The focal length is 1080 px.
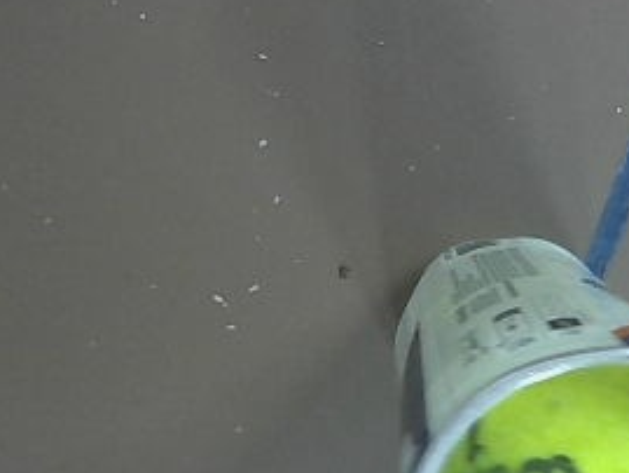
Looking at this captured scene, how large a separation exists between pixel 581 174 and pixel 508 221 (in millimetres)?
32

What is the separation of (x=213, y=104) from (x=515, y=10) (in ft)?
0.375

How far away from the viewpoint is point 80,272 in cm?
40.7

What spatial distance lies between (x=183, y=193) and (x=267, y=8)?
0.073m

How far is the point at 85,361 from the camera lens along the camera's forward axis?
1.348ft

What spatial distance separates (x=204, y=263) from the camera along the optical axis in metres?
0.403

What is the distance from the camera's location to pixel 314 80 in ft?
1.284

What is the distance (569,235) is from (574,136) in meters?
0.036

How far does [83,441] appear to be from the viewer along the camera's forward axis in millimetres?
415

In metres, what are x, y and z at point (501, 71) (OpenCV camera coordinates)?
(0.067, -0.059, 0.385)

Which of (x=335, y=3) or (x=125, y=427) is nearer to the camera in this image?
(x=335, y=3)

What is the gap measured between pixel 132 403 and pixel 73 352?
2.8cm

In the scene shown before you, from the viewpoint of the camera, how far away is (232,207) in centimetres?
40.0

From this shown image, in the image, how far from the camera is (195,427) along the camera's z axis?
0.411 m

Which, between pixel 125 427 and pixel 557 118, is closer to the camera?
pixel 557 118

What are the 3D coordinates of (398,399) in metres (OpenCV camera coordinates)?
(0.031, 0.059, 0.404)

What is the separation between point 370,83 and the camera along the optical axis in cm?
39.0

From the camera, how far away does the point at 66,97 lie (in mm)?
400

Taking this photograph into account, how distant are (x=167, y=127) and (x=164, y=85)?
0.60 inches

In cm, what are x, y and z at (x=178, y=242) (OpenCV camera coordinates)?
(-4.8, 0.2, 40.3)
